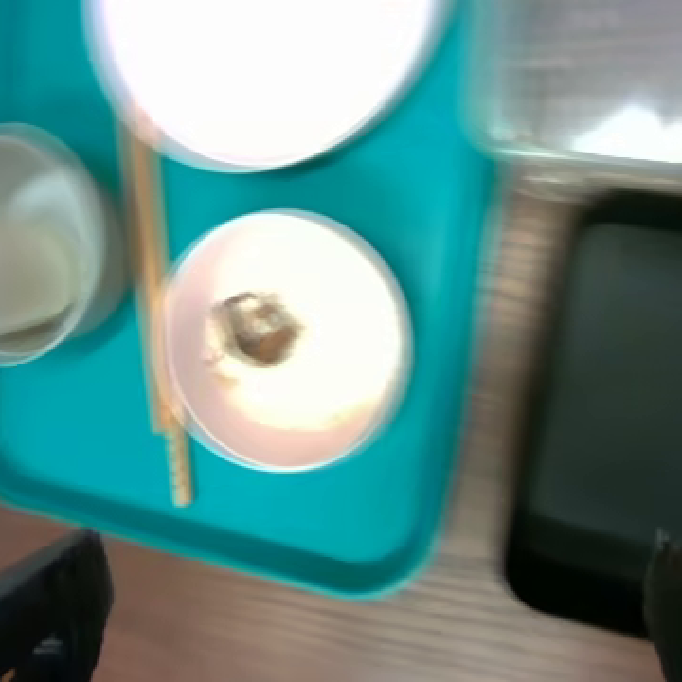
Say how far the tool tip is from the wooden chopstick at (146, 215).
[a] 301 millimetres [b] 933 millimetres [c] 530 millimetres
a
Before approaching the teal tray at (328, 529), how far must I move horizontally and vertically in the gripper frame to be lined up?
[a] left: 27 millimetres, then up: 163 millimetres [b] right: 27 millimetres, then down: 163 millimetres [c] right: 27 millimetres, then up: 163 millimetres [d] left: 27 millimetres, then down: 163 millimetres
d
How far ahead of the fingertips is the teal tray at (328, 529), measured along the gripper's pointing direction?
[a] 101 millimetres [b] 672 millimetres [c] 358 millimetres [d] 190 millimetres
d
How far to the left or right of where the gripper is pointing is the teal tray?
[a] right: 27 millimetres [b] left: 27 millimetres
b
